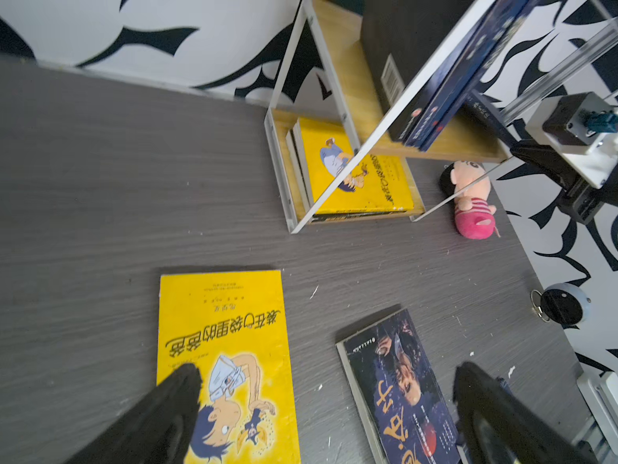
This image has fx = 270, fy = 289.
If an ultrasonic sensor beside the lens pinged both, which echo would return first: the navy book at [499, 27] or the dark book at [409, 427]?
The navy book.
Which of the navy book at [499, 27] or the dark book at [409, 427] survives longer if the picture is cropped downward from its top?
The dark book.
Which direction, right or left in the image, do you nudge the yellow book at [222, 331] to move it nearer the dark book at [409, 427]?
Right.
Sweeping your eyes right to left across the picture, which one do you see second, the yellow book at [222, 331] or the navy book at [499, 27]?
The yellow book.
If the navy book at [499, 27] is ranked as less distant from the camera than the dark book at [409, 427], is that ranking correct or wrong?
Correct.
